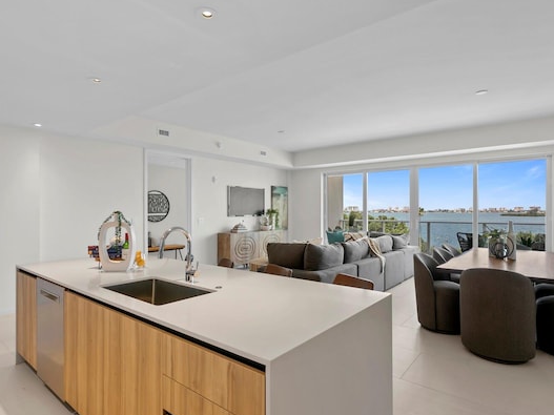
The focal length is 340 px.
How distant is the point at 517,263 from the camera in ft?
11.7

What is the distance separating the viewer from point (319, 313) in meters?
1.48

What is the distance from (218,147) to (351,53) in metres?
3.84

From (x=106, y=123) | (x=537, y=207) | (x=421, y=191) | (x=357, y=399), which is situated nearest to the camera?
(x=357, y=399)

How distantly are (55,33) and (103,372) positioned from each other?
6.60 feet

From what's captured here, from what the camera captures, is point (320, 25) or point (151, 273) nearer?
point (320, 25)

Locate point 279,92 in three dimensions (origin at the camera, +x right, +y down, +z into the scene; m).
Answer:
(0.03, -1.40, 4.11)

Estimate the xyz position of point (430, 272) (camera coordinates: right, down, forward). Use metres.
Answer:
(1.66, 0.70, 3.54)

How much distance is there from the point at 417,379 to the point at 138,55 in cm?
314

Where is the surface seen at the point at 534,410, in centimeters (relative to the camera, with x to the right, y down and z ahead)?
(164, 129, 205)

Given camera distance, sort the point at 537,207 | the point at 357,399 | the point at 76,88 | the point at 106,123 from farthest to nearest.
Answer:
the point at 537,207 → the point at 106,123 → the point at 76,88 → the point at 357,399

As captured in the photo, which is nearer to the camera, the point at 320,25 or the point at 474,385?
the point at 320,25

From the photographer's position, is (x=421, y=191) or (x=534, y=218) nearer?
(x=534, y=218)

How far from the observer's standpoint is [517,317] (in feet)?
8.62

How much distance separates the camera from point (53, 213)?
4.75 m

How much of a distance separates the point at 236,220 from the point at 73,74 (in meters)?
5.00

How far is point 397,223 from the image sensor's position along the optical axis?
7162 millimetres

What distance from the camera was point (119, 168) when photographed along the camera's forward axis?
5.40m

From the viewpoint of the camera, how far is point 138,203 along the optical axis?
5.63m

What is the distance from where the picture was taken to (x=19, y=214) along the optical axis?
4456mm

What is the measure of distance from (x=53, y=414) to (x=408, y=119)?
5232 mm

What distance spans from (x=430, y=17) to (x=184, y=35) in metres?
1.75

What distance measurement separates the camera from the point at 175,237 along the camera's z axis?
7977mm
